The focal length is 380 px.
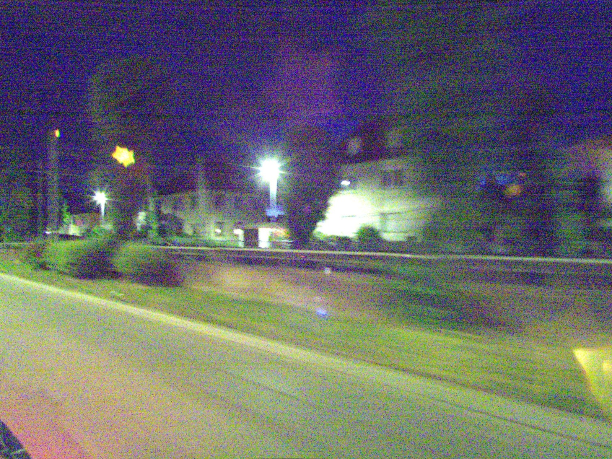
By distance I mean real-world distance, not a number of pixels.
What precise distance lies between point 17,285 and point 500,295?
13.0 m

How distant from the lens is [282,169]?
18.0m

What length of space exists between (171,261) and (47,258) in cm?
626

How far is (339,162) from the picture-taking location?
18.6 metres

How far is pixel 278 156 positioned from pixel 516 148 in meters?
13.5

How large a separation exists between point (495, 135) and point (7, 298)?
10.9 m

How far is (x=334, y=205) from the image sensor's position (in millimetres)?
18020

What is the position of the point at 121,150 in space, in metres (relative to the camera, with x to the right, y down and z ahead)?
(-5.63, -2.35, 11.43)

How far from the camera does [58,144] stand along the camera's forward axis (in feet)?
56.1

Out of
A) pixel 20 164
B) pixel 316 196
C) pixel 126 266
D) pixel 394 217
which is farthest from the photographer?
pixel 394 217

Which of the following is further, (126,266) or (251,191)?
(251,191)

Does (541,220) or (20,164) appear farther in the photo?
(541,220)

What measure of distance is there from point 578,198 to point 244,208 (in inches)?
1357

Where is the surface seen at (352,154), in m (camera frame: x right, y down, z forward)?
(3.54, -5.50, 29.03)

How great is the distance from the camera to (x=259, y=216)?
43.9 metres

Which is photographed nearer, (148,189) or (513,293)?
(513,293)

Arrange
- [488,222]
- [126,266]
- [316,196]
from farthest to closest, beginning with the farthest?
[316,196]
[126,266]
[488,222]

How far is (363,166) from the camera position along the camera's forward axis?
90.2 ft

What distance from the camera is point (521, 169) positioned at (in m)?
4.91

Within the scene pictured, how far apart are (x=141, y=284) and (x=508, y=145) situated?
8387 millimetres

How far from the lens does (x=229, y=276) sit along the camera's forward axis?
8187 mm

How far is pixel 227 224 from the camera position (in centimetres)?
4043

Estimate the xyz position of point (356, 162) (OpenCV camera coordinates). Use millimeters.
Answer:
(3629, -4693, 27643)
